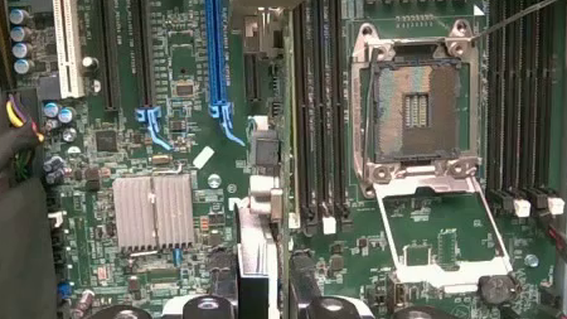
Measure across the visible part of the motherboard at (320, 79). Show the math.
Physical span ≈ 31.0 cm
Opposite edges: (36, 92), (561, 68)
Span in pixels = √((561 − 36)² + (92 − 68)²) = 526 px
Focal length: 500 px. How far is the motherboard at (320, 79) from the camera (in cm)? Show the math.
Depth = focal length × physical span / span in pixels = 500 × 31.0 / 526 = 29.5 cm
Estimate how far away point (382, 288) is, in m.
0.31
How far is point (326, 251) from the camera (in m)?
0.30
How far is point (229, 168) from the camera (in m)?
0.29
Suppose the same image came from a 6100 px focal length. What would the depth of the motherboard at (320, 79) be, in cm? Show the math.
Depth = focal length × physical span / span in pixels = 6100 × 31.0 / 526 = 359.5 cm
